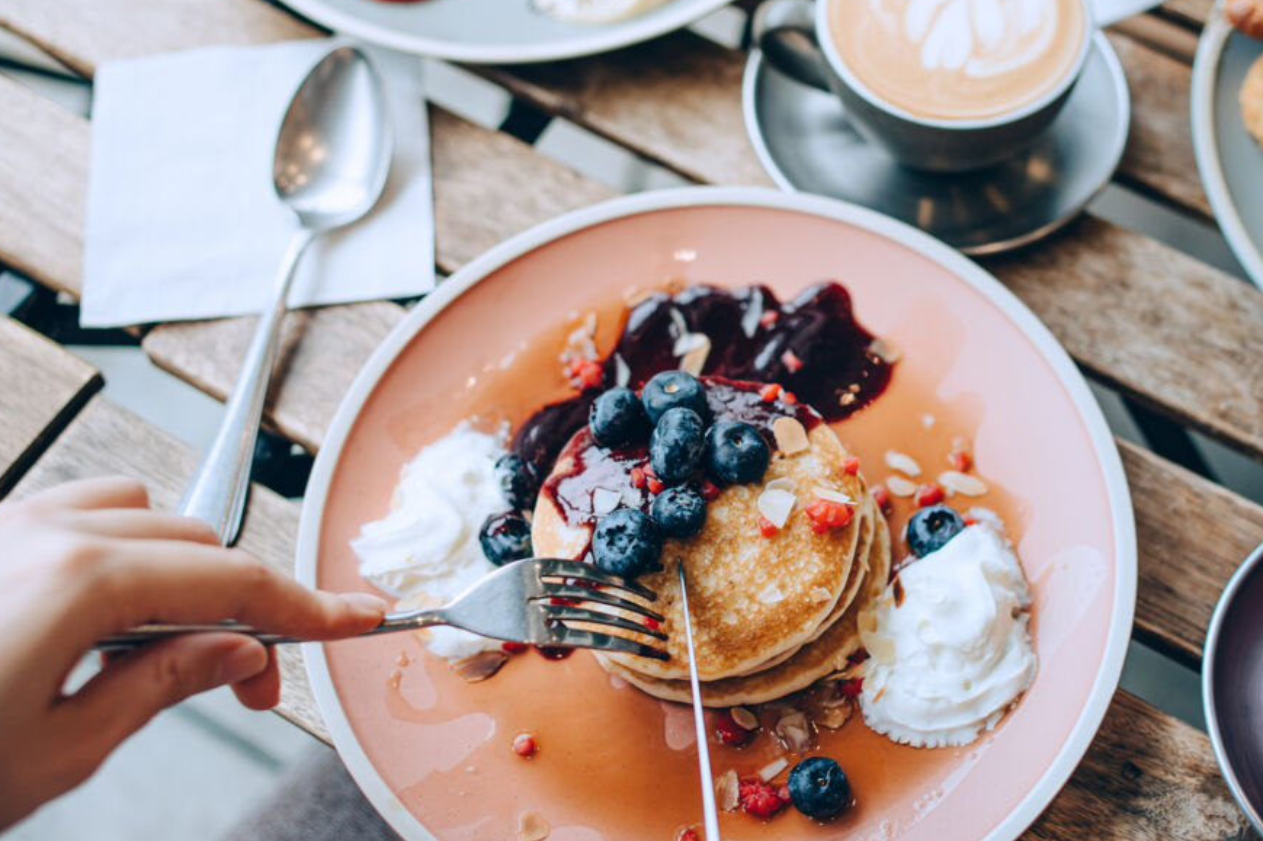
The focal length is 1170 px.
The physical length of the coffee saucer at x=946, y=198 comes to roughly 136 mm.
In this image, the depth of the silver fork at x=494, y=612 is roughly 320 mm.
